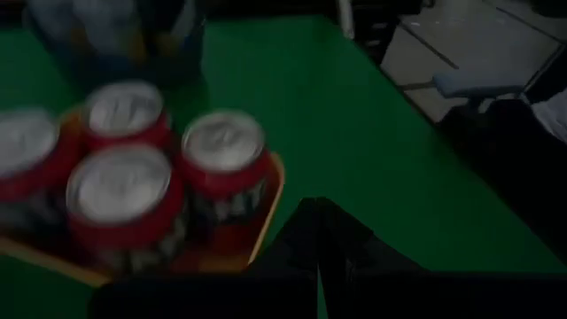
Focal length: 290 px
I'd like the distance from the camera to the surface at (188, 66).
=> ~16.8 in.
So how far away from us is the surface at (445, 153) in this picture?
=> ~15.9 in.
Estimate the distance between the camera and the surface at (225, 131).
=> ~8.0 in.
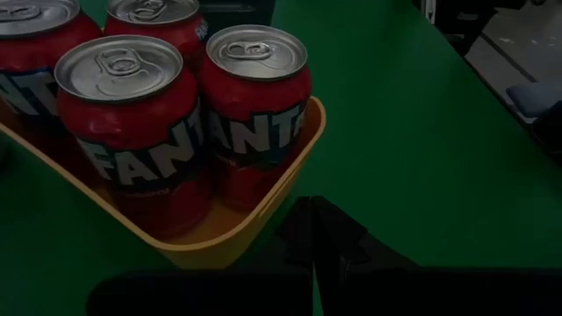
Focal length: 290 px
I'd like the distance from the camera to the surface at (544, 29).
=> ~117.6 in.
So how far away from us is the surface at (541, 93) in this picture?
=> ~24.3 in.
Estimate the distance between the camera and the surface at (97, 159).
=> ~5.4 in.
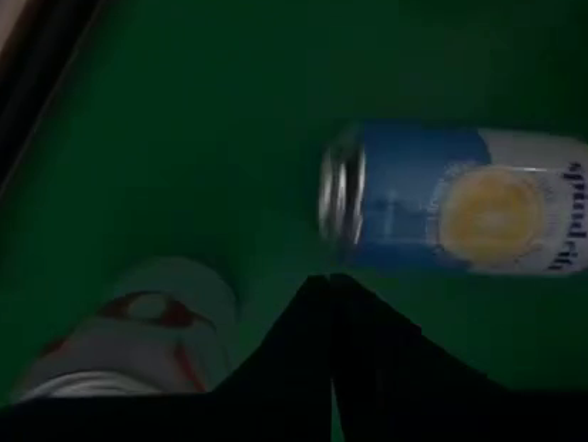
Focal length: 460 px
I'd like the distance from the camera to the surface at (133, 325).
=> ~5.6 in.
So how far away from us is the surface at (454, 260) in this picture?
=> ~7.5 in.
Estimate the distance between the camera and the surface at (232, 33).
=> ~9.2 in.
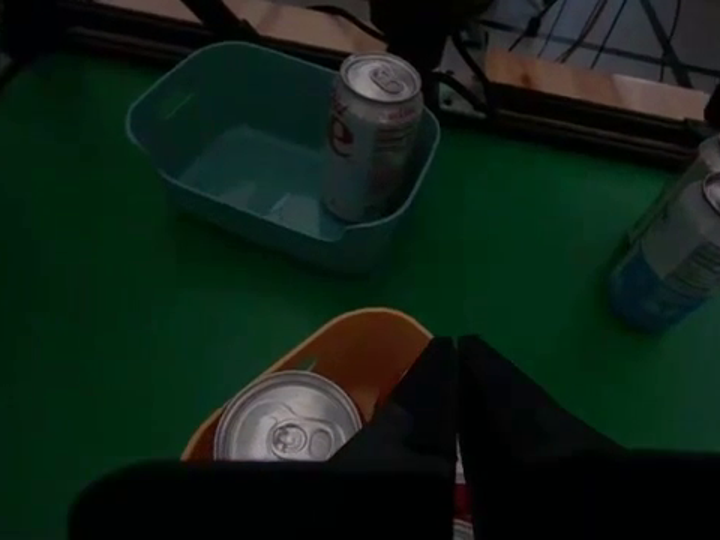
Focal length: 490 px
I'd like the distance from the camera to the surface at (120, 360).
=> ~12.8 in.
So how far away from us is the surface at (291, 104) in this picture?
=> ~17.1 in.
Estimate the distance between the camera and the surface at (437, 105).
=> ~19.6 in.
